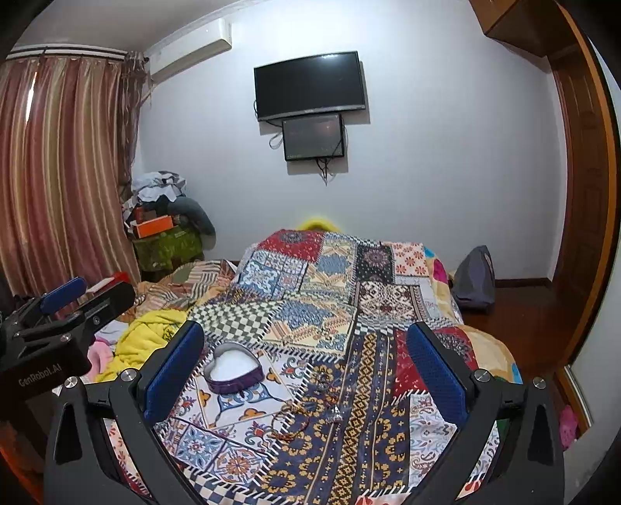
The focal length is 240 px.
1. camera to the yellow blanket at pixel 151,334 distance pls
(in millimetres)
I'd estimate 564 millimetres.
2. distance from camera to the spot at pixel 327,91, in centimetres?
Somewhere near 126.7 centimetres.
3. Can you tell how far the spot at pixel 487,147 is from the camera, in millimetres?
The camera is 1154 millimetres from the spot at pixel 487,147.
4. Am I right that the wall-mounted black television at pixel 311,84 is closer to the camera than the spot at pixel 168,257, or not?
Yes.
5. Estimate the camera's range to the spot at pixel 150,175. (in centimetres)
The camera is 160.5 centimetres from the spot at pixel 150,175.
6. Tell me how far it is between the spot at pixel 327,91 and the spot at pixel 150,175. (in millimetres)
1501 millimetres
